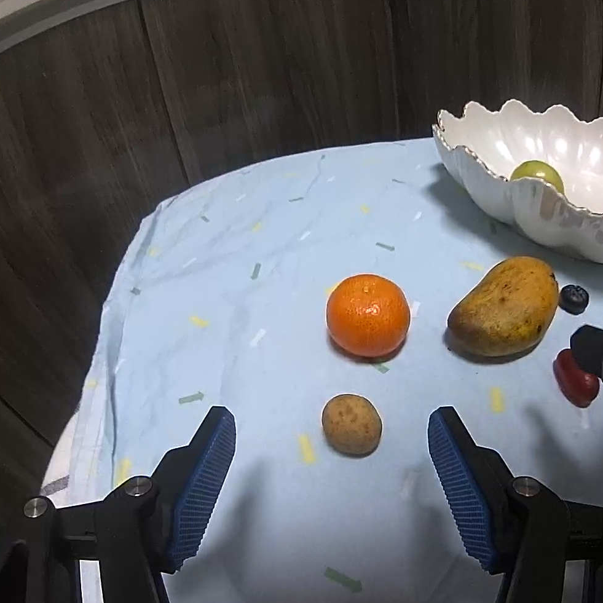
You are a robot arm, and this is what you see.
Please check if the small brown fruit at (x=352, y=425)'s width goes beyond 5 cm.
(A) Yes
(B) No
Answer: (B) No
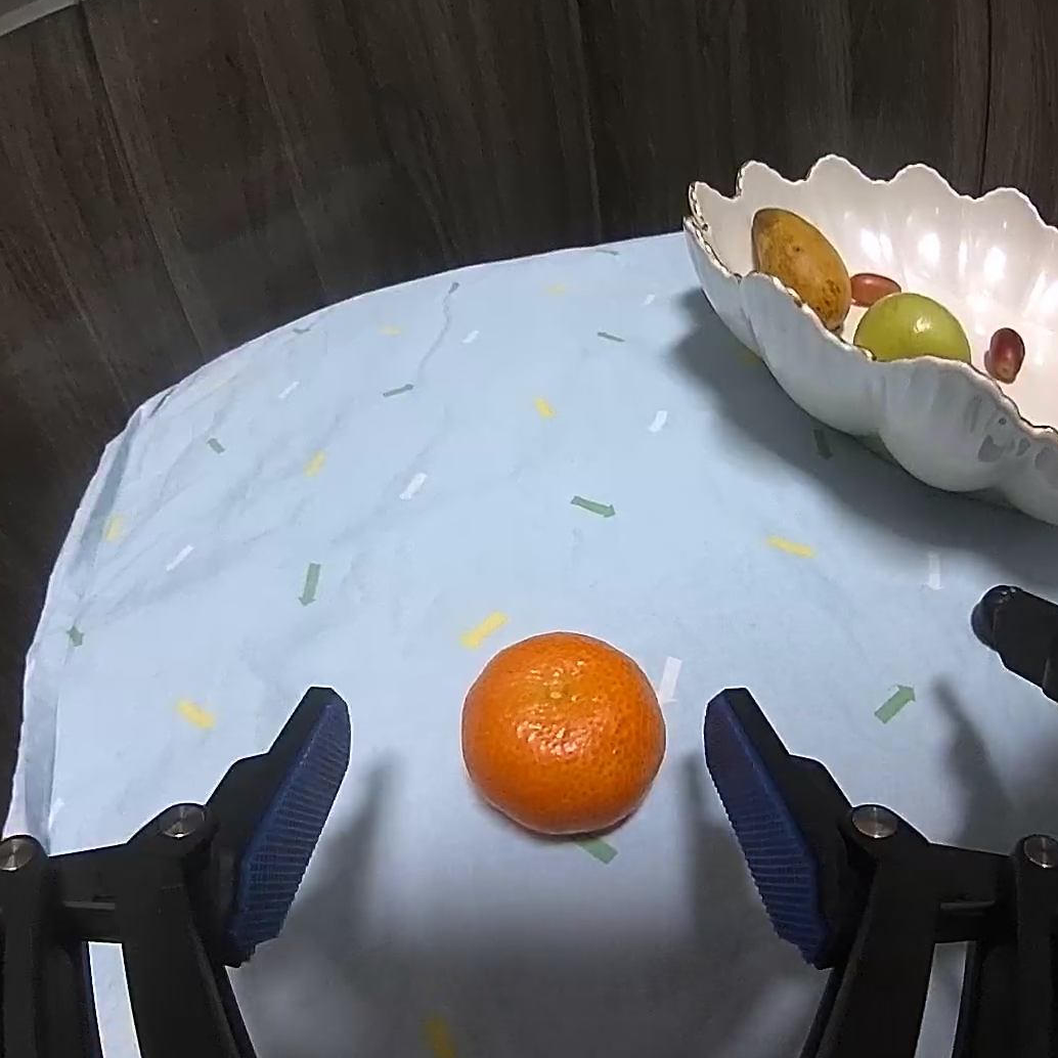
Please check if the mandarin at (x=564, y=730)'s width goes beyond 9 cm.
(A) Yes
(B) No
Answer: (B) No
